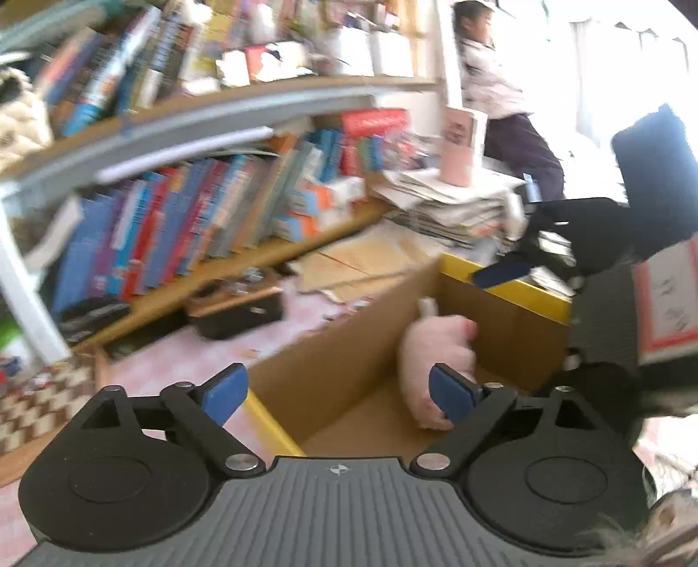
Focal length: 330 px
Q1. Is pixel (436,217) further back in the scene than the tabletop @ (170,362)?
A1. Yes

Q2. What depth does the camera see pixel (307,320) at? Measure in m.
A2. Approx. 0.453m

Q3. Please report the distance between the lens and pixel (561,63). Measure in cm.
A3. Approx. 183.6cm

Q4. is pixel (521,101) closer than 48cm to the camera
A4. No

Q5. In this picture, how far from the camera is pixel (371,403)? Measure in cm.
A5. Approx. 31.7cm

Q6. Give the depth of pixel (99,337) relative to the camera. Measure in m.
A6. Approx. 0.400m

